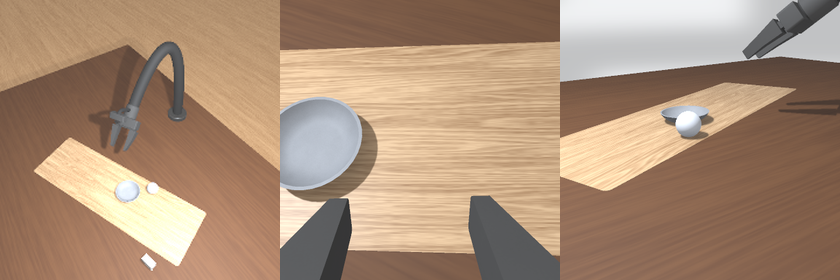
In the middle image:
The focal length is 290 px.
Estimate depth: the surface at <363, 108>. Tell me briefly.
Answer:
0.292m from the camera.
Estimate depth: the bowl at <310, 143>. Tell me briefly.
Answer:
0.271m from the camera.
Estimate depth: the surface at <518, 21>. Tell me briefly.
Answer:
0.339m from the camera.
